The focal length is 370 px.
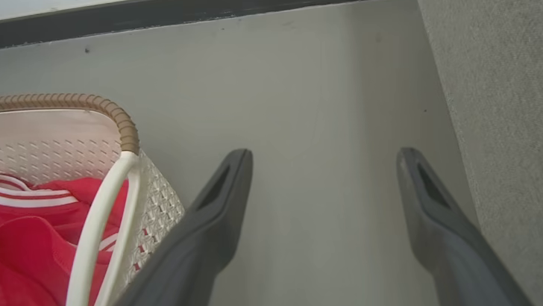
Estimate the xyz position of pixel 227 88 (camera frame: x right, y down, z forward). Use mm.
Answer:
(-53, -82, 476)

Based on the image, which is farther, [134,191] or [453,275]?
[134,191]

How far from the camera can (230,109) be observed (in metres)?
0.458

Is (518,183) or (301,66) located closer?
(518,183)

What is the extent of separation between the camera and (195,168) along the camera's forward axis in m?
0.429

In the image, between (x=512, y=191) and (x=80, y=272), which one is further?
(x=80, y=272)

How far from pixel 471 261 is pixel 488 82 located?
14.6 cm

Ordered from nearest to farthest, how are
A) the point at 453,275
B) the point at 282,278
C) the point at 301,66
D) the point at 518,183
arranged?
the point at 453,275 < the point at 518,183 < the point at 282,278 < the point at 301,66

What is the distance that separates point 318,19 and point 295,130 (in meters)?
0.179

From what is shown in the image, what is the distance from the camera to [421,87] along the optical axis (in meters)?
0.395

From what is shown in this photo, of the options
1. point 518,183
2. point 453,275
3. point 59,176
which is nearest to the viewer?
point 453,275

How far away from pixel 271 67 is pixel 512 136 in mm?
355

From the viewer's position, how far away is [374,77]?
421 mm

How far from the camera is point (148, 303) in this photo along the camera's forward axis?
67 millimetres

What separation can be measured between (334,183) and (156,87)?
0.279m

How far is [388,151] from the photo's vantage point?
0.371 m

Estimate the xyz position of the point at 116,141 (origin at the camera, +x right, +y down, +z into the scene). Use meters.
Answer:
(-0.124, -0.010, 0.323)

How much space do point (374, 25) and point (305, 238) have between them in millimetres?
291

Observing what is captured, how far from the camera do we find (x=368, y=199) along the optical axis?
352mm

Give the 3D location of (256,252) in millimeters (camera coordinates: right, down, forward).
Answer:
(-13, 96, 360)

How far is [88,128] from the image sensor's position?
326mm

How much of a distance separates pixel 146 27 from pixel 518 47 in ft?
1.780

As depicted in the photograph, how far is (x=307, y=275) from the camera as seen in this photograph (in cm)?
33.5
